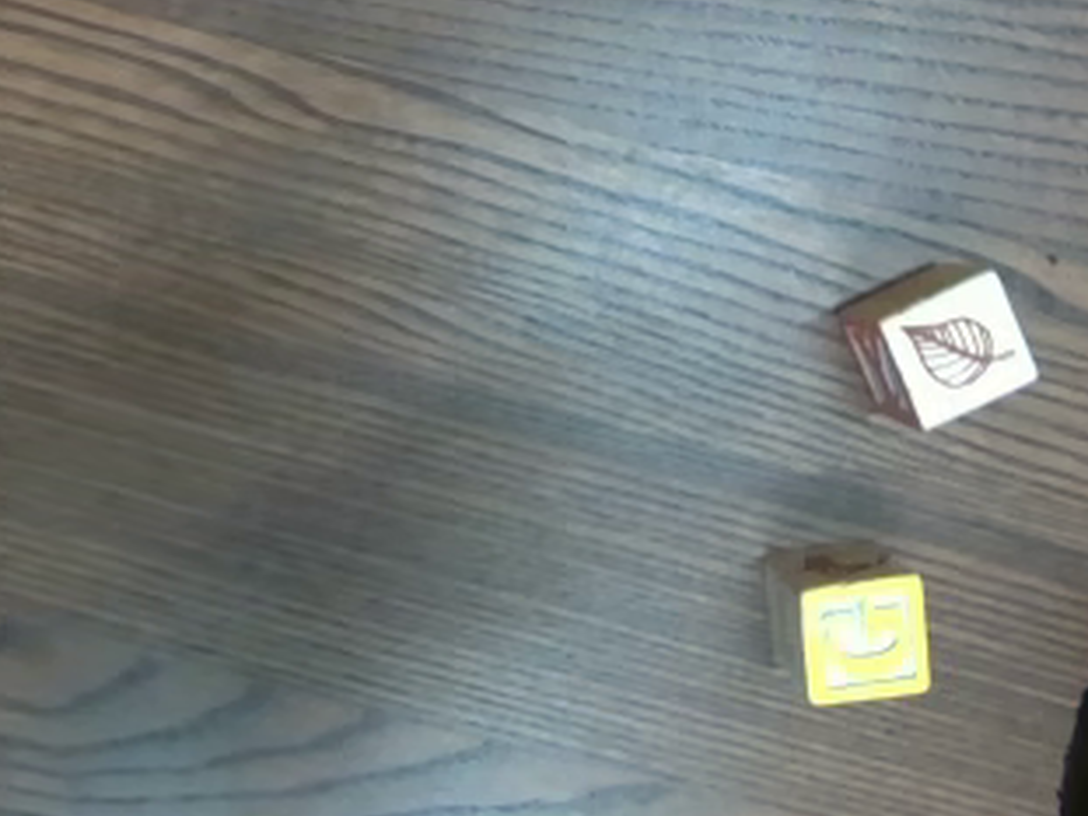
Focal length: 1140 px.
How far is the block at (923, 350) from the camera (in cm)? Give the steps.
Real size ~ 3.7 cm
Opposite edges: (865, 375), (1014, 312)
Size in pixels = sqrt((1014 - 865)**2 + (375 - 312)**2) = 162 px
Distance from the camera = focal length * real size / size in pixels = 1140 * 3.7 / 162 = 26.0 cm
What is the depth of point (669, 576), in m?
0.302
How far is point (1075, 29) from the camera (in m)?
0.293
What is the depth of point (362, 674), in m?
0.302
